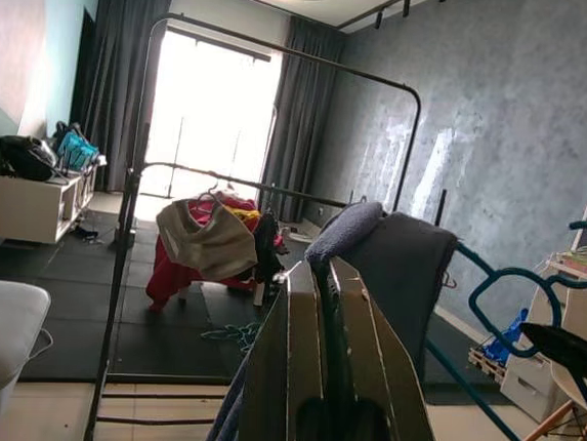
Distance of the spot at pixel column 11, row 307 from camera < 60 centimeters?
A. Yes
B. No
B.
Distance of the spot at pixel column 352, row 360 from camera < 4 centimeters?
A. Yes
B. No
B.
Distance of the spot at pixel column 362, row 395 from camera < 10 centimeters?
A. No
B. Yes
B.
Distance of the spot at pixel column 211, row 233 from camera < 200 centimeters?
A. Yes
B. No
A.
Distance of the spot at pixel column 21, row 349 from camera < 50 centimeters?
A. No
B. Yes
A.
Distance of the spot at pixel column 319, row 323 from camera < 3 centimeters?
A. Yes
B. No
B.
